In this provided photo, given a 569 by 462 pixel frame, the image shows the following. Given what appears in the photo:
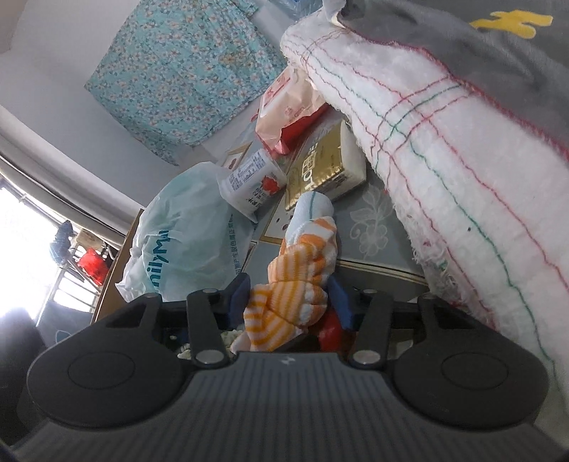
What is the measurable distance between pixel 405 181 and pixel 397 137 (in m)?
0.024

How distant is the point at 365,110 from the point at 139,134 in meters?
2.172

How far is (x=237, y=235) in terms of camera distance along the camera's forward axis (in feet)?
0.952

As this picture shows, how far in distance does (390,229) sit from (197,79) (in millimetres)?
1880

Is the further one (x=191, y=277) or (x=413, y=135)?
(x=191, y=277)

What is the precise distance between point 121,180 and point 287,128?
169.0 centimetres

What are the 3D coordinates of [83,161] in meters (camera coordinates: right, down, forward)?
(-1.381, -0.382, 1.356)

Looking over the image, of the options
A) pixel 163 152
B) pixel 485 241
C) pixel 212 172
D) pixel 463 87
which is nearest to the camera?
pixel 485 241

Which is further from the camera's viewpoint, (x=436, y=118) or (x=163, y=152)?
(x=163, y=152)

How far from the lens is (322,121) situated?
1.023ft

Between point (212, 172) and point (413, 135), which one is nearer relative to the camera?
point (413, 135)

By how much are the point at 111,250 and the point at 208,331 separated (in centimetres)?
217.8

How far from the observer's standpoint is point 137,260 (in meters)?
0.305

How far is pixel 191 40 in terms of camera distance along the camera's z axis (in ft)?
4.612

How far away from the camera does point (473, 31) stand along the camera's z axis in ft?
0.342

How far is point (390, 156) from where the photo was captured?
12.8cm

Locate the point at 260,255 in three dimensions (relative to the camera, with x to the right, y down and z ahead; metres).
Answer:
(-0.030, 0.037, 0.270)

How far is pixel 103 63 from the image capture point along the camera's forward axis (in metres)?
1.390

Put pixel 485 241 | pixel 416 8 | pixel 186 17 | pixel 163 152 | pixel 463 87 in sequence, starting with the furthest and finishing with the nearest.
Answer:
pixel 163 152 > pixel 186 17 > pixel 416 8 > pixel 463 87 > pixel 485 241

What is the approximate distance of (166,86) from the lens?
1600 mm

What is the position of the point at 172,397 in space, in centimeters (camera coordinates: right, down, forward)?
(-2.4, 3.7, 4.2)

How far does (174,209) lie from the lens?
0.944 feet

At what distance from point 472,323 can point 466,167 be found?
5.8 centimetres
